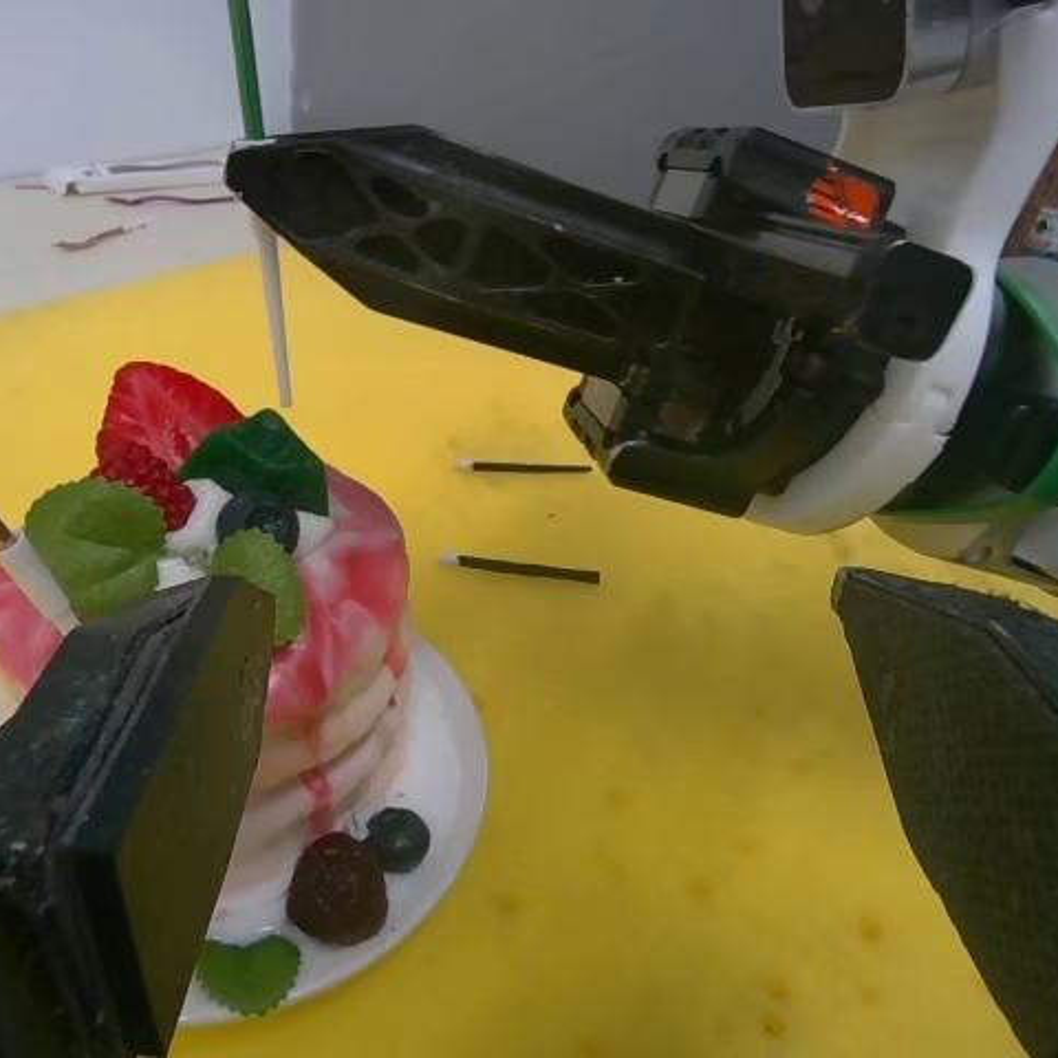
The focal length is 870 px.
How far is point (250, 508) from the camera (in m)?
0.149
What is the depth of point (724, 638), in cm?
26.7
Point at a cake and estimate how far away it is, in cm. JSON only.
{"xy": [236, 486], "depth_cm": 15.3}
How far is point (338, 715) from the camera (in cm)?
15.7
